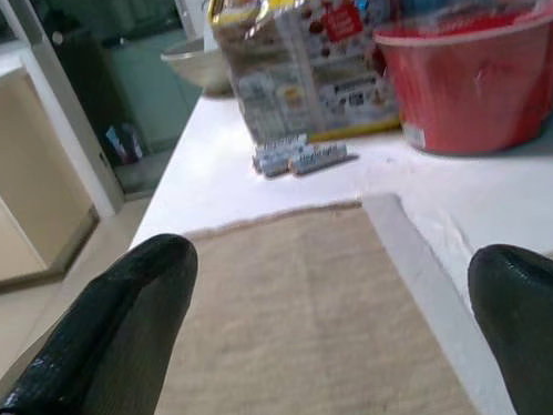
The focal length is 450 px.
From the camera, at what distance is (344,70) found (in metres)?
0.35

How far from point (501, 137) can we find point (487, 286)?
0.23 m

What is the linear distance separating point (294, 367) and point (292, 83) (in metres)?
0.25

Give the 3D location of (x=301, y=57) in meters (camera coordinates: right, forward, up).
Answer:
(0.020, 0.351, 0.116)

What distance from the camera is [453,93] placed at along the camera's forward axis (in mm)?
279

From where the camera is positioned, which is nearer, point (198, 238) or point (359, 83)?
point (198, 238)

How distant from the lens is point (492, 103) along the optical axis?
10.82 inches

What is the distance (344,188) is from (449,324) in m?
0.14

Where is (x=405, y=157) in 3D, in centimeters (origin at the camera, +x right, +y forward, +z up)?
(9.3, 32.3, 3.6)

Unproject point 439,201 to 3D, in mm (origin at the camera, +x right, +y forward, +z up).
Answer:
(97, 263, 4)

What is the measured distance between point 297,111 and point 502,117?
16.0cm

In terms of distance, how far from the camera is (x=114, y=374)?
0.07 metres

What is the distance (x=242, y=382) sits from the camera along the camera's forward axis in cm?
17.9

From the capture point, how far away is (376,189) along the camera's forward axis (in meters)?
0.29

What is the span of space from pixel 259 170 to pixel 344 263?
0.496 feet

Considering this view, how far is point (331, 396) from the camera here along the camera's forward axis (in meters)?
0.16

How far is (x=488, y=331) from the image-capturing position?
9.3cm

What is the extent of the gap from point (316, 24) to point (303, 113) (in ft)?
0.23

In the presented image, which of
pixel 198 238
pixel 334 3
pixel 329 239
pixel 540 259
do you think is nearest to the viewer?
pixel 540 259

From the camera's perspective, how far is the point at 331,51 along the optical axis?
0.34 meters

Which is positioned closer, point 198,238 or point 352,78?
point 198,238

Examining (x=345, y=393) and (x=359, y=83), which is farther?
(x=359, y=83)

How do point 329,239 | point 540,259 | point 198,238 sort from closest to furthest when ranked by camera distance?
1. point 540,259
2. point 329,239
3. point 198,238
